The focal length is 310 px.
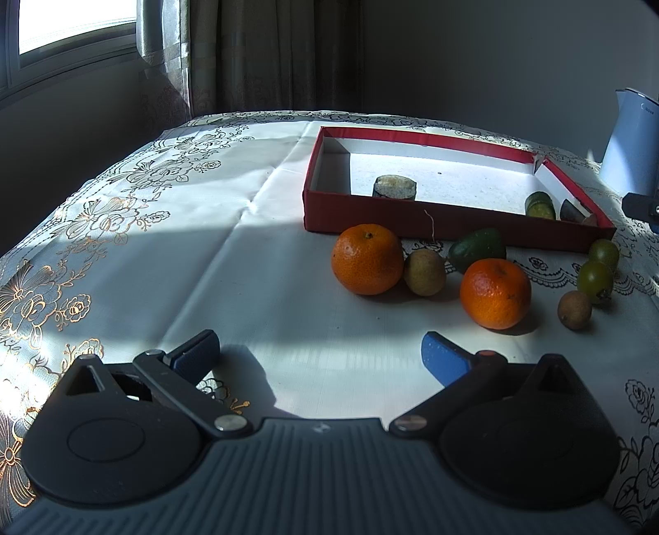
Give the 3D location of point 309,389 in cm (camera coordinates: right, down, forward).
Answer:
(-0.5, 6.0, 13.6)

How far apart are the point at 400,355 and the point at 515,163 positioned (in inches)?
14.20

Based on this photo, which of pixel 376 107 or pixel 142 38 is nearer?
pixel 142 38

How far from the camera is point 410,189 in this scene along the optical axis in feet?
0.749

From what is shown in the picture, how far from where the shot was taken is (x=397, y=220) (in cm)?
22.0

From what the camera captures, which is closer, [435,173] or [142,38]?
[435,173]

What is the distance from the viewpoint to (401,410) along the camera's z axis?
12.6 cm

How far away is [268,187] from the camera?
298 millimetres

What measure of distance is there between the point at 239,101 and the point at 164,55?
0.238 metres

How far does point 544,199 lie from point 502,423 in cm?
27.6

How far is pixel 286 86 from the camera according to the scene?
2.697ft

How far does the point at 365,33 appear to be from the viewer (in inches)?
41.17

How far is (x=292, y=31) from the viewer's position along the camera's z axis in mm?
737

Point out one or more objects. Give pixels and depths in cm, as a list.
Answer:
- red box (416, 216): 21.6 cm
- avocado (476, 248): 18.8 cm

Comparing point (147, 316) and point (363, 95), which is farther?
point (363, 95)

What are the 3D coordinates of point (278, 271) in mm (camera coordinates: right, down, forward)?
(-28, 7, 202)

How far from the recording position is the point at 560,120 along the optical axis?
0.872m

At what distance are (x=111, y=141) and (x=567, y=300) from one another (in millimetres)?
893
